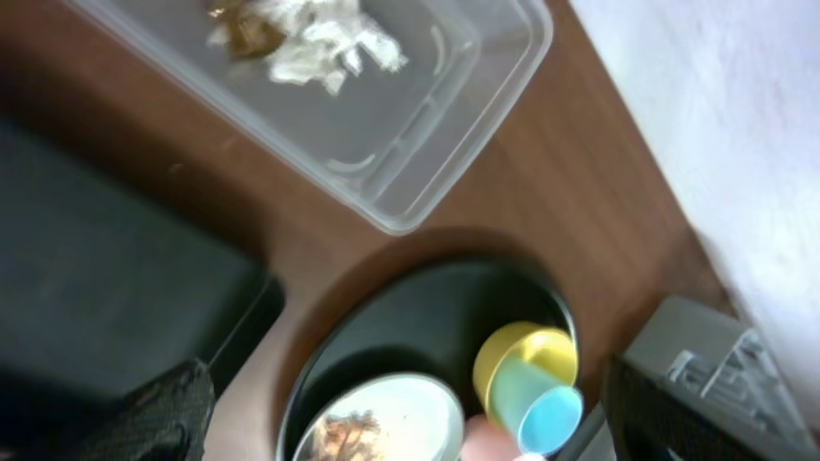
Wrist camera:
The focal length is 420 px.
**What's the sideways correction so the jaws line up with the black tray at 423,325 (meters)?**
0.013 meters to the right.

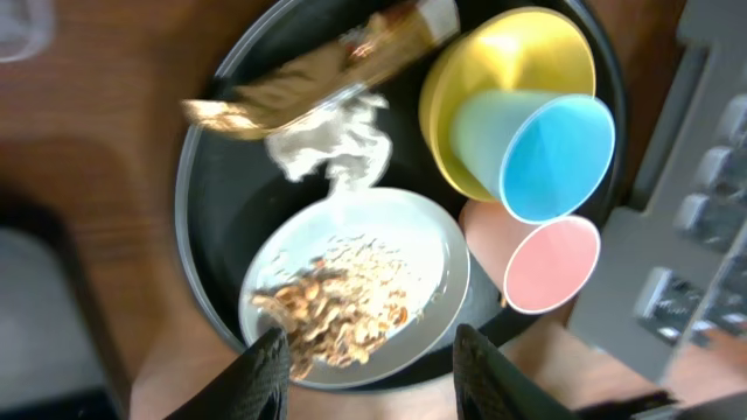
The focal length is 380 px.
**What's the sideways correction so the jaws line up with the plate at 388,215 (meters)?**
0.011 meters to the right.

